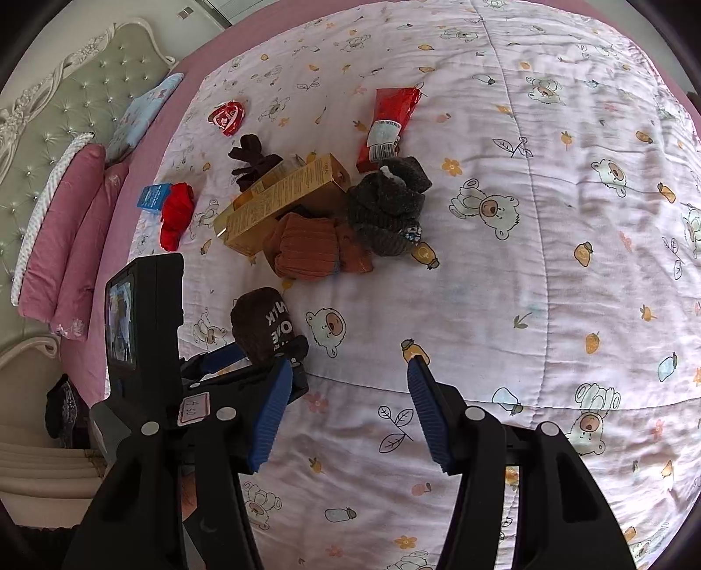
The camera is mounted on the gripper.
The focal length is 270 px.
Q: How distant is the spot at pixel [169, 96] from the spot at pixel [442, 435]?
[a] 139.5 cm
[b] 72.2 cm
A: a
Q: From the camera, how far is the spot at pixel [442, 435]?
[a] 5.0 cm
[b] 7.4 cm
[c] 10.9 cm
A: b
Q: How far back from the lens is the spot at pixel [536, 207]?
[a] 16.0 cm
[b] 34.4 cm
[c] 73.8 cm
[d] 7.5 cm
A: a
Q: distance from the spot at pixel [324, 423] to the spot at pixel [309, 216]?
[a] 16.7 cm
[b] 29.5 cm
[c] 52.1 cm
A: a
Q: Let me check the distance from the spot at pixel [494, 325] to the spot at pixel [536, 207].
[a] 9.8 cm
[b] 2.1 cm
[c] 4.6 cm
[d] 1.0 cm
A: a
